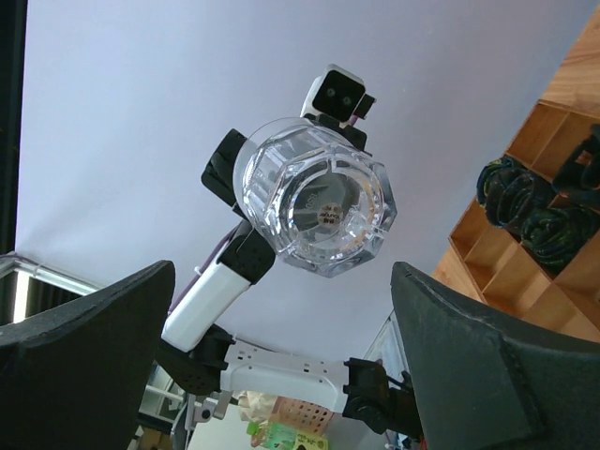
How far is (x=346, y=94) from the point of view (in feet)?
1.145

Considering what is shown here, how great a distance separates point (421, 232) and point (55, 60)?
83.1cm

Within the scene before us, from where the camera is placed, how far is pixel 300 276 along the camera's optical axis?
2.811ft

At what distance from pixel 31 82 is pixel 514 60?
944mm

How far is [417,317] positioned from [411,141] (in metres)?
0.663

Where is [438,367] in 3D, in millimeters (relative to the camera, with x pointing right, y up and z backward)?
(39, -40, -100)

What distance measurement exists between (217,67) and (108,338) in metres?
0.696

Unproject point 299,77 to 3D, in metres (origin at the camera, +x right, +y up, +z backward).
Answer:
(0.004, 0.278, -0.697)

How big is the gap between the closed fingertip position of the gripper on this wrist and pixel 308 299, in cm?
74.9

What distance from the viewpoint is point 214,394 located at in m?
0.571

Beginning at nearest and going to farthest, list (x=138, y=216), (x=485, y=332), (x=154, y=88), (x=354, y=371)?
(x=485, y=332)
(x=354, y=371)
(x=154, y=88)
(x=138, y=216)

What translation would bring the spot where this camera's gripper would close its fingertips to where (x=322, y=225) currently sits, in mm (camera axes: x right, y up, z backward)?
(18, 18, -27)

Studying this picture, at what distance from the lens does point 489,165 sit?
57.4 centimetres

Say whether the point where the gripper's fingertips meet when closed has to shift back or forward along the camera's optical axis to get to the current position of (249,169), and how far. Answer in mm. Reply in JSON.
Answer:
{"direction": "forward", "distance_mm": 56}

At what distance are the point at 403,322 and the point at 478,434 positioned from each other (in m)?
0.053

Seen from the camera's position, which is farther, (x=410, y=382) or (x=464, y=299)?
(x=410, y=382)

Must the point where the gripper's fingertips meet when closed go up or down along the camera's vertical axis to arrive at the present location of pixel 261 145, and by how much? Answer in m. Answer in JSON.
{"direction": "up", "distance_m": 0.063}

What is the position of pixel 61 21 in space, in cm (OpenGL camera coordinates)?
(-45.2, 38.7, -69.2)

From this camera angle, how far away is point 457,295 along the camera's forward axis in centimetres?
10.4

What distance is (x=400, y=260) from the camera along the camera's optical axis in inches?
32.42

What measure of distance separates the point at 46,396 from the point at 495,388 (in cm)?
9.1

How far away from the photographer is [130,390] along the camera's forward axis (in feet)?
0.365

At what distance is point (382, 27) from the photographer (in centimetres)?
65.3

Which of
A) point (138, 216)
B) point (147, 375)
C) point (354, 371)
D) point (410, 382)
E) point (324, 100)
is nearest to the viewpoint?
point (147, 375)

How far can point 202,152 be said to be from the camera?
2.515 feet

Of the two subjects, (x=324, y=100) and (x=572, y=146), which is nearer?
(x=324, y=100)

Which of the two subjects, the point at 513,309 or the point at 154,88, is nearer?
the point at 513,309
